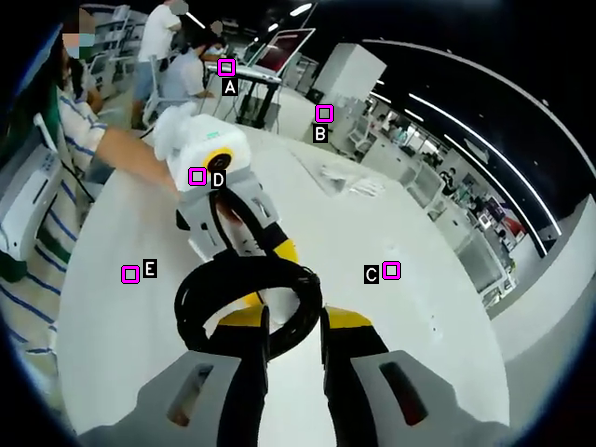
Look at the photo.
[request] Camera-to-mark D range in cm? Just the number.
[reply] 14.6
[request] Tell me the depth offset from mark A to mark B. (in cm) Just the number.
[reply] 342.3
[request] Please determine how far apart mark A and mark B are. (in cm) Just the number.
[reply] 402.6
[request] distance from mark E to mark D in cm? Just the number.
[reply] 14.0
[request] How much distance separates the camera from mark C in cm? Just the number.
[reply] 37.6
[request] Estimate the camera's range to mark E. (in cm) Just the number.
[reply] 15.6
